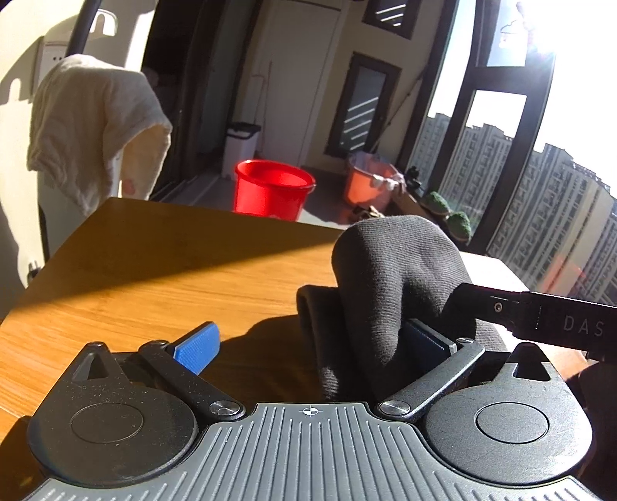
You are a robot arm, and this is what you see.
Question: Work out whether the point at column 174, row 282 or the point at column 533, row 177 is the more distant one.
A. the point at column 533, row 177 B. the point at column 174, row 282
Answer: A

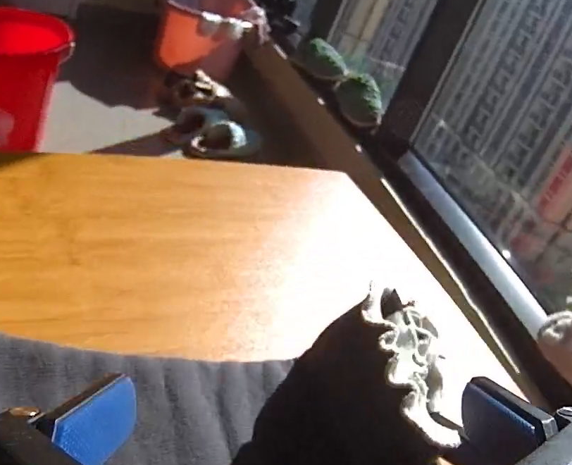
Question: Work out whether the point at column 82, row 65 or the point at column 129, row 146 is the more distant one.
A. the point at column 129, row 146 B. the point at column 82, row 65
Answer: B

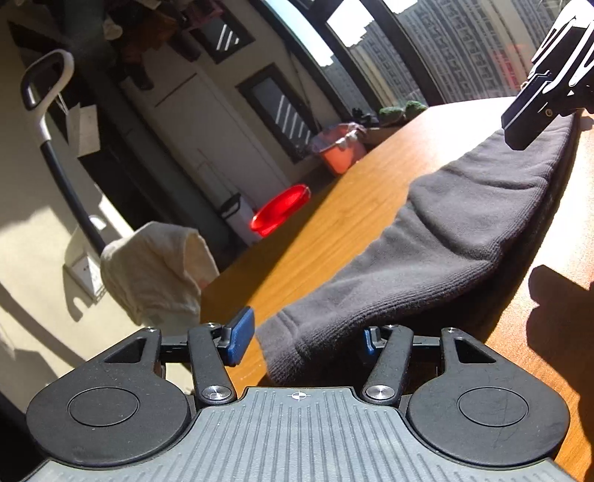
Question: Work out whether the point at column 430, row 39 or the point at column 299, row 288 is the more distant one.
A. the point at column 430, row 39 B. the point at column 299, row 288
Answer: A

